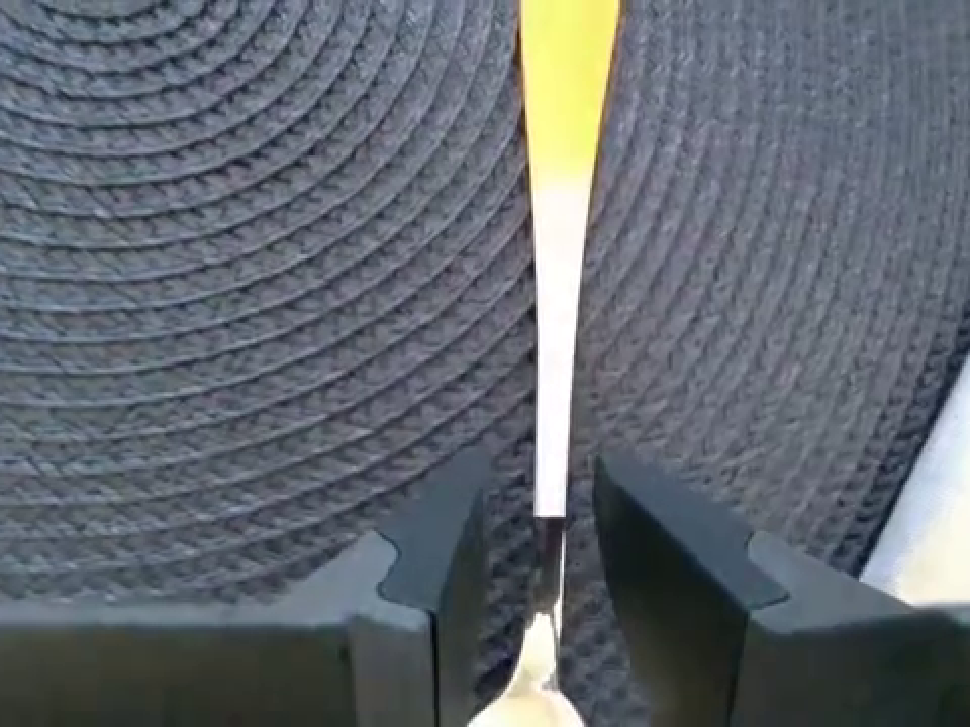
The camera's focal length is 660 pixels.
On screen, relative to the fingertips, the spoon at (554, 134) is higher.
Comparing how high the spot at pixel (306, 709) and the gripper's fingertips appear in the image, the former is lower.
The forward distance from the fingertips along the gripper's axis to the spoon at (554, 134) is 4.5 cm.
